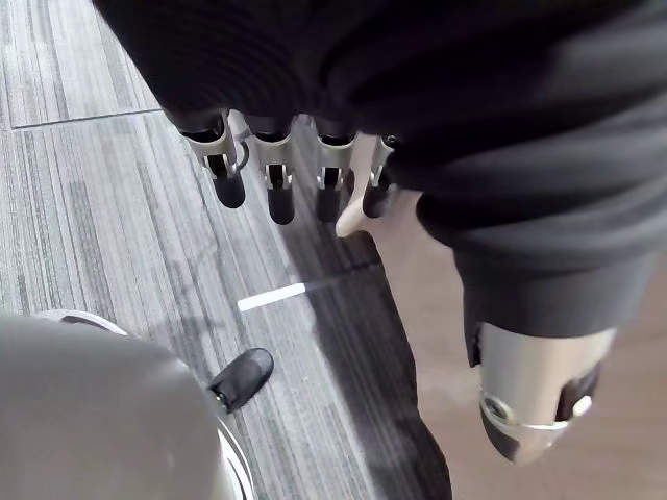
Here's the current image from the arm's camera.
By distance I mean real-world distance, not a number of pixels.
Query: how far between point (149, 43) and point (242, 271)
No need to be exact.
Result: 585 millimetres.
Query: how far apart point (572, 335) and point (225, 133)
No need to be exact.
Result: 130 millimetres.
Query: Has point (149, 43) got more than 130 millimetres of space between it and the camera?
Result: No.
Query: Out of point (225, 133) and point (339, 354), which one is the farther away?
Result: Point (339, 354).
